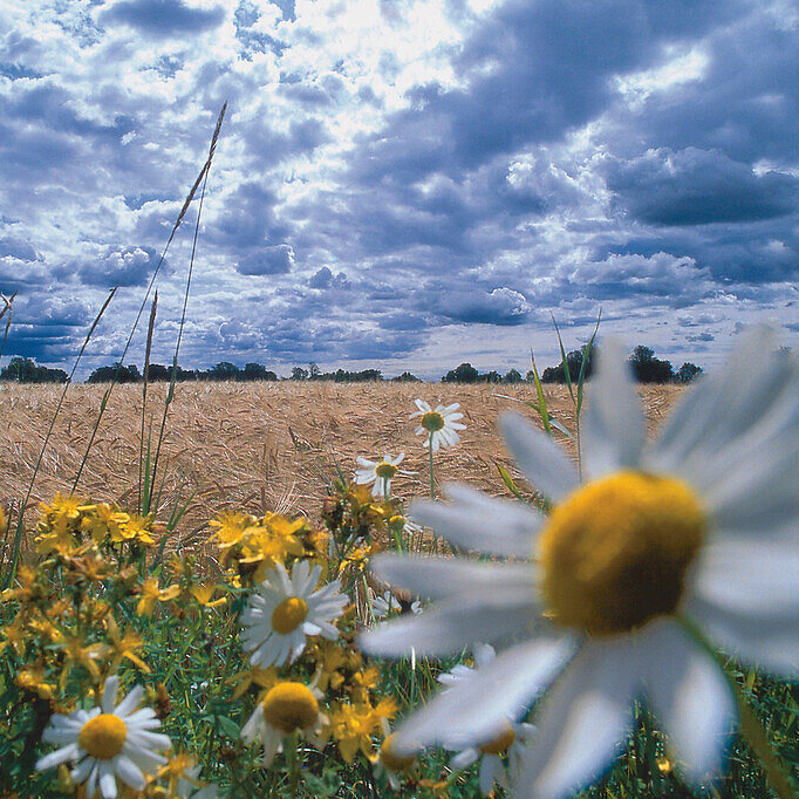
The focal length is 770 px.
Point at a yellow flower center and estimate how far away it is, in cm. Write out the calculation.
Position in the image: (620, 552)
Endpoints: (551, 615), (688, 487)
Apparent size = √((688 - 551)² + (615 - 487)²) = 187 px
Physical size ≈ 1.4 cm
Distance = focal length × physical size / apparent size = 770 × 1.4 / 187 = 5.8 cm
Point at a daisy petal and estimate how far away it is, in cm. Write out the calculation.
Position in the image: (485, 697)
Endpoints: (401, 749), (572, 643)
Apparent size = √((572 - 401)² + (749 - 643)²) = 201 px
Physical size ≈ 1.5 cm
Distance = focal length × physical size / apparent size = 770 × 1.5 / 201 = 5.7 cm
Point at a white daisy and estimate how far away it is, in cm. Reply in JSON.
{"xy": [651, 568], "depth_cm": 5.6}
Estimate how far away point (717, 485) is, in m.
0.058
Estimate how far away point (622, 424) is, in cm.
6.2
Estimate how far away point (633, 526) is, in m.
0.056
